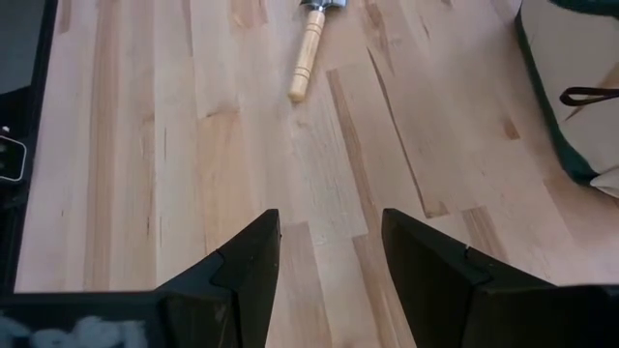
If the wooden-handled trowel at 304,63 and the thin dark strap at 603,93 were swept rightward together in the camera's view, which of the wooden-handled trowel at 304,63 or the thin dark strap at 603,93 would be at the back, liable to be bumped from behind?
The wooden-handled trowel
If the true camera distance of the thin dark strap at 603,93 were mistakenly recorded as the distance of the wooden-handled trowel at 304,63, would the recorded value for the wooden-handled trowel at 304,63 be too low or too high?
Too low
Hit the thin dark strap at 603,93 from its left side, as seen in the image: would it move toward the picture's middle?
No
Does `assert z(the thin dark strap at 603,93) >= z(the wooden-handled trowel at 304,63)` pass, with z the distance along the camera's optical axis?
No
